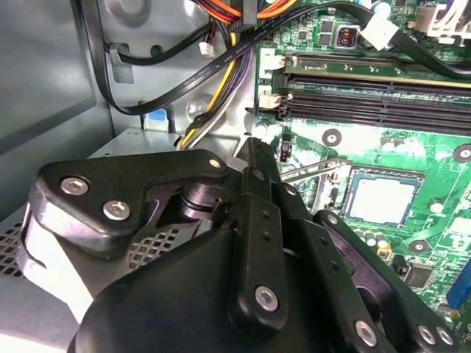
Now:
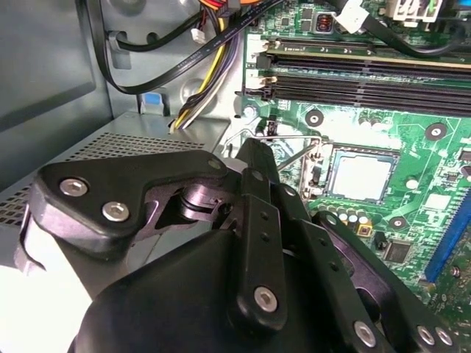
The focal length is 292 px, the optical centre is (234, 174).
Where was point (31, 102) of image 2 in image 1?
[25, 125]
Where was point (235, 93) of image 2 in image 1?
[246, 109]
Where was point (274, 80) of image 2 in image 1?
[290, 98]
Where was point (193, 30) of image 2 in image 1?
[201, 44]
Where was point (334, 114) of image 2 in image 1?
[353, 133]
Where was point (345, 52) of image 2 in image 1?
[372, 72]
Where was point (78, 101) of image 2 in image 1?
[78, 117]
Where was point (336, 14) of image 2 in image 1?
[361, 28]
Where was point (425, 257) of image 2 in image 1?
[447, 282]
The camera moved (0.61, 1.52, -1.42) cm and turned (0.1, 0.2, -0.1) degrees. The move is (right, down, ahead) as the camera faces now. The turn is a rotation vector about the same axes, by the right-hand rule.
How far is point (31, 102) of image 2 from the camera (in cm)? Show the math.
In image 1: (25, 125)
Lens distortion: small
Without the rotation = (25, 125) rotated by (-0.1, -0.2, 0.1) degrees = (24, 125)
Disparity in y = 125 - 102 = 23 px
Pixels from centre = 125 - 174 = -49 px
Depth = (focal length × move down - pixels from centre × move ahead) / disparity = (292 × 1.52 - (-49) × (-1.42)) / 23 = (443.84 - 69.58) / 23 = 374.26 / 23 = 16.3 cm
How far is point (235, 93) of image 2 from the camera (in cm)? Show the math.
In image 1: (246, 109)
Lens distortion: small
Without the rotation = (246, 109) rotated by (-0.1, -0.2, 0.1) degrees = (245, 110)
Disparity in y = 110 - 93 = 17 px
Pixels from centre = 110 - 174 = -64 px
Depth = (focal length × move down - pixels from centre × move ahead) / disparity = (292 × 1.52 - (-64) × (-1.42)) / 17 = (443.84 - 90.88) / 17 = 352.96 / 17 = 20.8 cm
